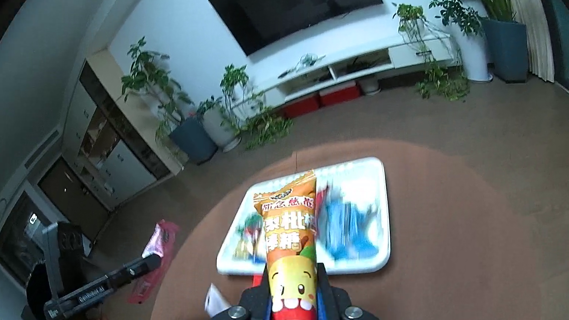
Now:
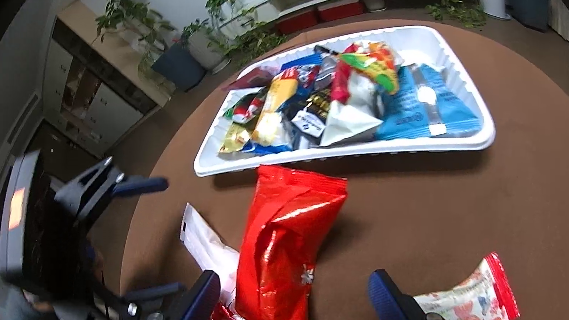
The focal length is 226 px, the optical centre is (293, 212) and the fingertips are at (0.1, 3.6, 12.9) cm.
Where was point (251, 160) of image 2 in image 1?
[251, 267]
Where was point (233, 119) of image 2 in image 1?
[243, 236]
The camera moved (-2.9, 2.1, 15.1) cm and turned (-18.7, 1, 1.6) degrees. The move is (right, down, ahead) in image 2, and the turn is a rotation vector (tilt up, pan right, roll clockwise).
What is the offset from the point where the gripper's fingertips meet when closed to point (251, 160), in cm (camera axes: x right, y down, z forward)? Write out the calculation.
In image 1: (251, 267)
Lens distortion: too large to triangulate
Estimated depth ≈ 19.8 cm
Right of the camera ≈ -3.8 cm
Down from the camera ≈ -4.7 cm
Offset = (right, down, depth) − fingertips = (-3.8, -4.7, 19.8) − (0.1, 3.6, 12.9) = (-3.9, -8.3, 6.9) cm
If I closed now, would that point be between the fingertips? no
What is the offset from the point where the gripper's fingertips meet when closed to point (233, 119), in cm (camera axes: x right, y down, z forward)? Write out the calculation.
In image 1: (243, 236)
Lens distortion: too large to triangulate
Estimated depth ≈ 24.9 cm
Right of the camera ≈ -7.2 cm
Down from the camera ≈ -11.1 cm
Offset = (right, down, depth) − fingertips = (-7.2, -11.1, 24.9) − (0.1, 3.6, 12.9) = (-7.3, -14.7, 12.0) cm
If I closed now, would that point be between the fingertips? no
